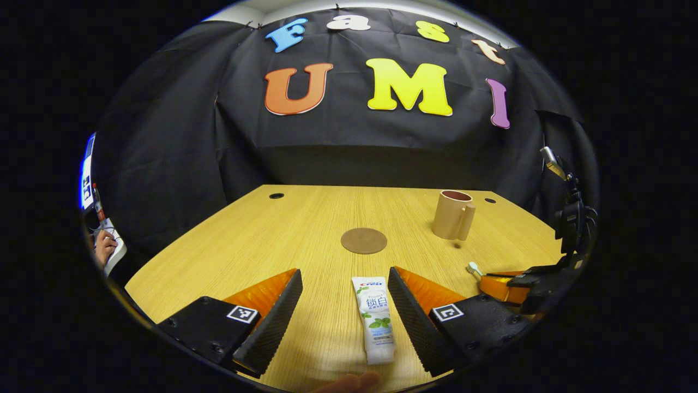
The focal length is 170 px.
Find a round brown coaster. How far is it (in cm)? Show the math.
Position in the image: (363, 240)
Opposite edges: (341, 241), (387, 241)
Apparent size = 387 - 341 = 46 px
Real size ≈ 8.8 cm
Depth = focal length × real size / apparent size = 170 × 8.8 / 46 = 32.5 cm
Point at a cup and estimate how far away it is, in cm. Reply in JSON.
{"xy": [453, 214], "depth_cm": 29.0}
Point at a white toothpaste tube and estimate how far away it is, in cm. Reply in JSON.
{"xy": [374, 319], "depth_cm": 14.9}
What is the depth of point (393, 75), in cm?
48.8
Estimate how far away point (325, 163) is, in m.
0.622
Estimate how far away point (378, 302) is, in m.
0.173
